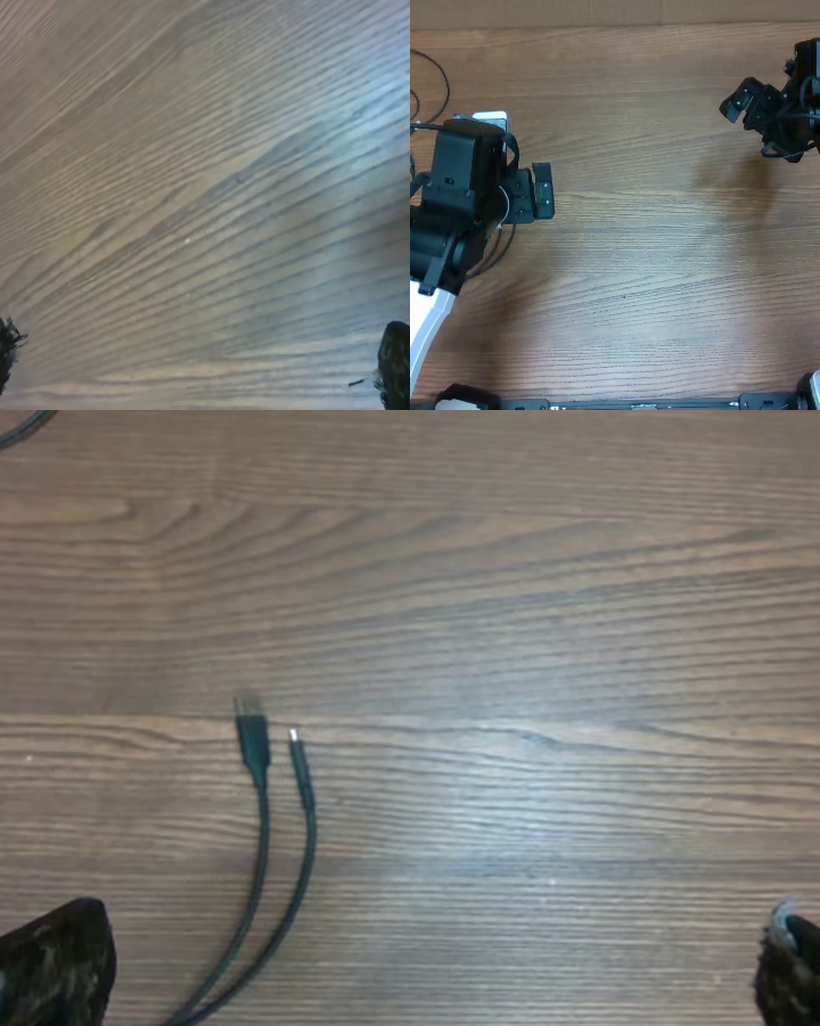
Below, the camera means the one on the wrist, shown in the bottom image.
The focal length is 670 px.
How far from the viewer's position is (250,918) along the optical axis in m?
0.332

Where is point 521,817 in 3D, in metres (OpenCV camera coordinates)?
(0.059, 0.053, 0.348)

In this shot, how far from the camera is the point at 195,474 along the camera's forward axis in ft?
1.246

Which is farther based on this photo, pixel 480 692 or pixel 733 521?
pixel 733 521

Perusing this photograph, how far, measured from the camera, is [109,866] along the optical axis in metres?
0.337

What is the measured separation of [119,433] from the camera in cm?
38.4

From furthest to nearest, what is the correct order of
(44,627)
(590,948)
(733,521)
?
(733,521) > (44,627) > (590,948)

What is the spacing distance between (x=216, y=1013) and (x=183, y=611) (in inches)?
8.05

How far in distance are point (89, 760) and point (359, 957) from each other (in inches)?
6.66

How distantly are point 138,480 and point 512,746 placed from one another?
0.840 ft

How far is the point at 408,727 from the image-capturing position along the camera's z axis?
35.5 centimetres

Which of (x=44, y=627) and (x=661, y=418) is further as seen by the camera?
(x=661, y=418)

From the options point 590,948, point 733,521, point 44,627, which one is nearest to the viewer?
point 590,948

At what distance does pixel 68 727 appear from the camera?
349 millimetres

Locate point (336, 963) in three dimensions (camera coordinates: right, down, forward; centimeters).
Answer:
(-3.6, 12.1, 33.1)

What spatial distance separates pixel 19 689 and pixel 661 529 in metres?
0.365

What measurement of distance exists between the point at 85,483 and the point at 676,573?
33.9 centimetres

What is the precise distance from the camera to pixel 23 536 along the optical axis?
1.212 ft

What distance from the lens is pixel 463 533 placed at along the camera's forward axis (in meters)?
0.378

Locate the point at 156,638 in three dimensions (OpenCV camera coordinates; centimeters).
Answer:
(-13.4, -4.3, 36.0)

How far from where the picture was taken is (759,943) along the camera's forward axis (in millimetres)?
338

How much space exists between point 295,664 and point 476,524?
132 mm

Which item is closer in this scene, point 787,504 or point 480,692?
point 480,692
